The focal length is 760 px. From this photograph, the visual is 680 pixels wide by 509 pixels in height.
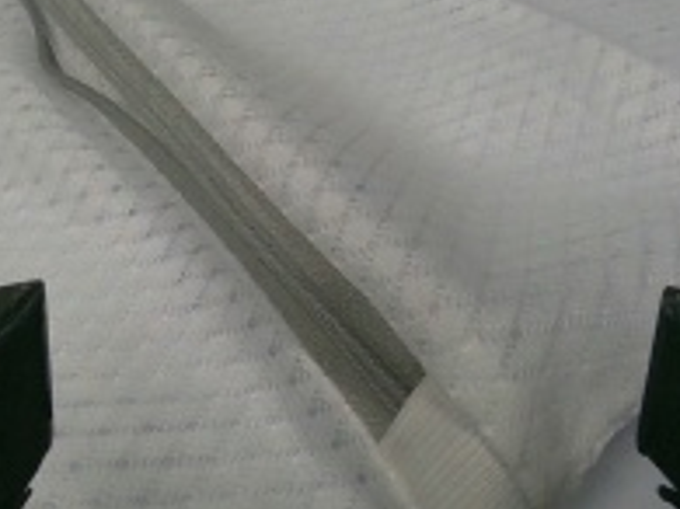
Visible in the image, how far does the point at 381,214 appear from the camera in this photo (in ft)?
0.44

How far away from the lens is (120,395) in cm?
13.0

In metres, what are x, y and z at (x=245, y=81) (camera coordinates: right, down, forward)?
(-0.019, -0.034, 0.147)

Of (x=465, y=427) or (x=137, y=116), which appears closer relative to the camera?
(x=465, y=427)

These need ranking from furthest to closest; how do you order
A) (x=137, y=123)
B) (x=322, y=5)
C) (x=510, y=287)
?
1. (x=322, y=5)
2. (x=137, y=123)
3. (x=510, y=287)

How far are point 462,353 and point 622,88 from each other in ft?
0.29

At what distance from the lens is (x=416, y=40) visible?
0.19 m

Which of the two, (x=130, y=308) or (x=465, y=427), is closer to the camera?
(x=465, y=427)

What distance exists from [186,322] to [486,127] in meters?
0.08

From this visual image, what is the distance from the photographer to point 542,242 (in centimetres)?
14.8

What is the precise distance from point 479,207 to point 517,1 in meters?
0.07

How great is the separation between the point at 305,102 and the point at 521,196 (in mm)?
48

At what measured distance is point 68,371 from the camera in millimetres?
133

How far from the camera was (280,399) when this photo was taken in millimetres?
130

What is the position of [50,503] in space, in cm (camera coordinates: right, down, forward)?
(-4.7, 4.1, 11.9)

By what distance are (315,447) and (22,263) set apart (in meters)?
0.07

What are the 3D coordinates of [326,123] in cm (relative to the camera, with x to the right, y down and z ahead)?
(-0.3, -2.6, 15.2)

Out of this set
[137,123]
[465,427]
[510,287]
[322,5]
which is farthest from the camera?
[322,5]

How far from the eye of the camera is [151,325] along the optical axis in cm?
13.9

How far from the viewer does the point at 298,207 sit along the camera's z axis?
0.433 ft

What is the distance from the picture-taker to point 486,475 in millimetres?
111

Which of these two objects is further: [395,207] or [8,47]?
[8,47]

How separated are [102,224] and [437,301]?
7.2 cm
